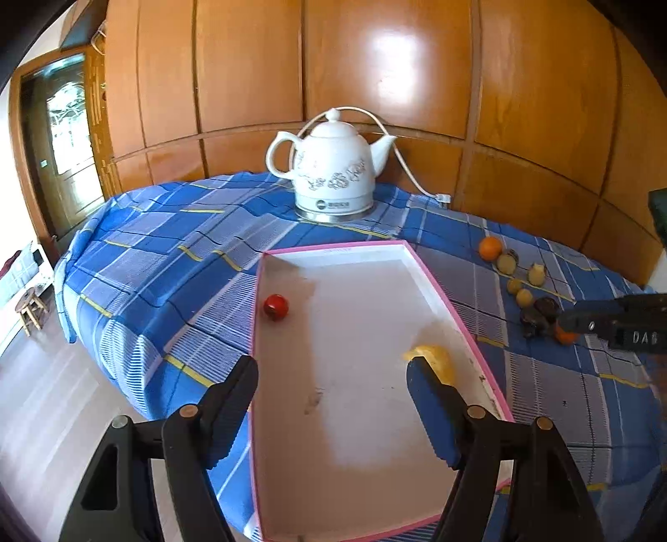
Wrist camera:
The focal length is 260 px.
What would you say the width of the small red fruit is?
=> 2.7 centimetres
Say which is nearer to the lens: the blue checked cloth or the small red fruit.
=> the small red fruit
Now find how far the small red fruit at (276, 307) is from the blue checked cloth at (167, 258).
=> 22.8 centimetres
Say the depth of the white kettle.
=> 38.0 centimetres
